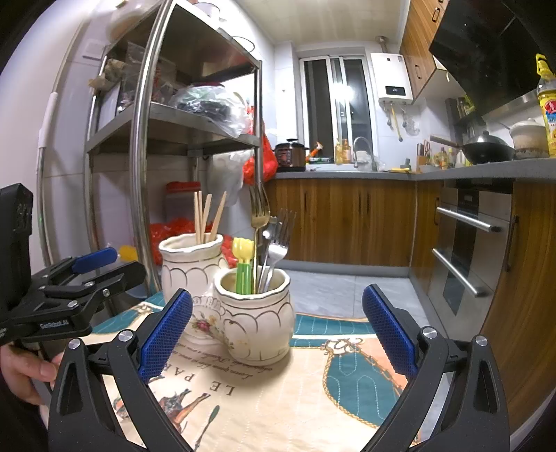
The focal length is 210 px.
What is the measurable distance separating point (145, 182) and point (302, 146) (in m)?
1.549

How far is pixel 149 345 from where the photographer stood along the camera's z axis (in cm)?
6.4

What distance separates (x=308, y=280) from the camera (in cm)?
155.6

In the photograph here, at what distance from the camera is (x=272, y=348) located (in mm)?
198

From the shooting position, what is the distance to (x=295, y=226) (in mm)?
1657

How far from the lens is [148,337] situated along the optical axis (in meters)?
0.067

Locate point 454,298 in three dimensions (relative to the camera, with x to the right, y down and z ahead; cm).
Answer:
(72.5, 28.2, 62.9)

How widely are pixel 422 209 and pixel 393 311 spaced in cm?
140.3

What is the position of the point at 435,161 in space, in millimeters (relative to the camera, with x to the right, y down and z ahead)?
(1324, -574, 1374)

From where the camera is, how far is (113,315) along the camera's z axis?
54.1cm

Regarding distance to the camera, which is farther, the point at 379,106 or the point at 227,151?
the point at 379,106

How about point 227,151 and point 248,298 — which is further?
point 227,151

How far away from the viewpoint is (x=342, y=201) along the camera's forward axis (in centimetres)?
149.2

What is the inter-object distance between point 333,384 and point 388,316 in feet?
0.501

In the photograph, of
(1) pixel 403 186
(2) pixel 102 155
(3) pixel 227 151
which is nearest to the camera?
(2) pixel 102 155

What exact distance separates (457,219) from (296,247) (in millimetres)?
1198

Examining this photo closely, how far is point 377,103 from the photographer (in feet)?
5.475
